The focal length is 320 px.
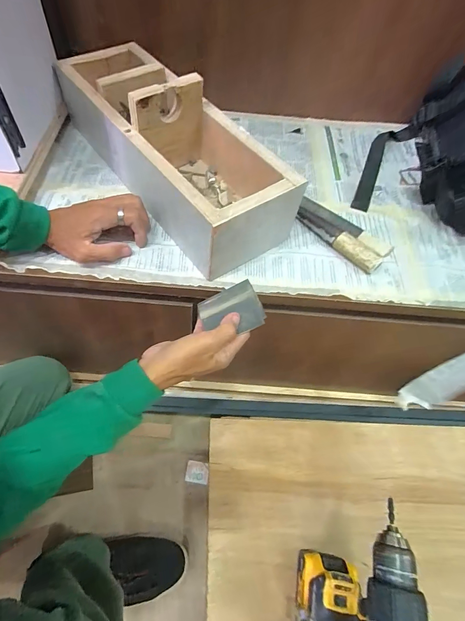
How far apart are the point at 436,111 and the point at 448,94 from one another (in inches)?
1.01

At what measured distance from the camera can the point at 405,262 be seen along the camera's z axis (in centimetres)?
48.0

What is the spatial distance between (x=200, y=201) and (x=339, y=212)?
0.839ft

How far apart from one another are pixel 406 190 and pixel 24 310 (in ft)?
2.125

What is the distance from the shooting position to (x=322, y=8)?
0.637m

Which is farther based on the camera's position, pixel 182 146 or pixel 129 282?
pixel 182 146

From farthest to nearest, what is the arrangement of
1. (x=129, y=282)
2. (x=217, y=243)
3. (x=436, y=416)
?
(x=436, y=416) > (x=129, y=282) > (x=217, y=243)

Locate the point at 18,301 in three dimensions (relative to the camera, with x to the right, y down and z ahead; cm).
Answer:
(-31.9, -1.3, 44.3)

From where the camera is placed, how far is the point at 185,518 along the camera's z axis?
1.927 ft

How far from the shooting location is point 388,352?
58.1 cm

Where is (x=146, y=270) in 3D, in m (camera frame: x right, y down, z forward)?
(-0.117, -0.051, 0.417)

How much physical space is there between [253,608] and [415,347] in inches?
19.64

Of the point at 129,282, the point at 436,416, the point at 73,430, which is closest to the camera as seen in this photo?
the point at 73,430

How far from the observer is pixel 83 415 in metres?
0.304

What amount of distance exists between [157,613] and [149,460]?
25.1 centimetres

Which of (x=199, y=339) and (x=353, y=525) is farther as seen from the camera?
(x=353, y=525)

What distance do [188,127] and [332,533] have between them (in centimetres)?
70.1

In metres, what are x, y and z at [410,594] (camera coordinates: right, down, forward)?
(0.183, 0.294, 0.323)

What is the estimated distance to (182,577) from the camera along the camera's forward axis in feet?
1.723

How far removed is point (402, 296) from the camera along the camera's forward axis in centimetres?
44.5

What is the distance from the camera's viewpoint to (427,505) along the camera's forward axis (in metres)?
0.584

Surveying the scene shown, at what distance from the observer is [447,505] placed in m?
0.589

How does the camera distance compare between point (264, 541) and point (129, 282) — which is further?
point (264, 541)
